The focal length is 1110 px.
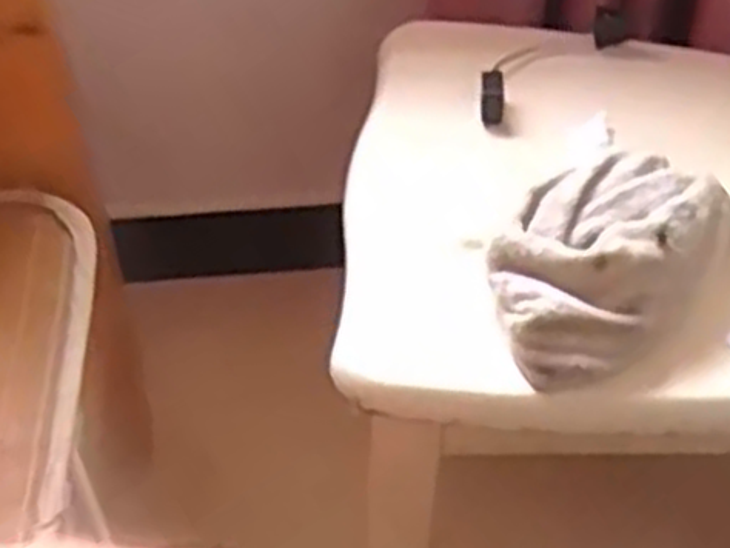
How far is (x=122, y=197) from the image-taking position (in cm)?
131.5

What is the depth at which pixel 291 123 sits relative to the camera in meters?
1.320

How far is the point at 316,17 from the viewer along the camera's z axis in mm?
1294

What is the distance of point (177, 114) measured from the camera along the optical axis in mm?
1308

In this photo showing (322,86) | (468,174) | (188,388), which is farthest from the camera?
(322,86)

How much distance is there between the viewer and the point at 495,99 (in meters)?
0.852

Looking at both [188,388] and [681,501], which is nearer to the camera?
[681,501]

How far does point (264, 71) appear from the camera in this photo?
1302 millimetres

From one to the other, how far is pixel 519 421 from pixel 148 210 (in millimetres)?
776

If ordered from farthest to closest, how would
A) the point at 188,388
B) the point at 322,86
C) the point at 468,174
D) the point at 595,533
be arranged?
the point at 322,86 > the point at 188,388 > the point at 595,533 > the point at 468,174

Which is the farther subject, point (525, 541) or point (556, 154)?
point (525, 541)

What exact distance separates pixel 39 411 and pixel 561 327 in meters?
0.352

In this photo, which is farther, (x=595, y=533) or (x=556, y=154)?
(x=595, y=533)

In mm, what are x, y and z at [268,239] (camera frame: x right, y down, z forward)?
(-119, -42, 1376)

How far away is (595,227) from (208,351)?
576mm

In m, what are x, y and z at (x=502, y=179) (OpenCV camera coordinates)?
(0.101, -0.069, 0.819)

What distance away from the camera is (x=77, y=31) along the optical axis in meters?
1.250

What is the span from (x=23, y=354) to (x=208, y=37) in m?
0.606

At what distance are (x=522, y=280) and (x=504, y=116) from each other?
0.230 meters

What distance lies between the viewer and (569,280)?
0.648 m

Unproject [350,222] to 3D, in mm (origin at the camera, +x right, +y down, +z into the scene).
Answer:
(-10, -36, 774)

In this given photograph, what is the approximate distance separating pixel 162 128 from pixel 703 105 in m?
0.668

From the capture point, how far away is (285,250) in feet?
4.537
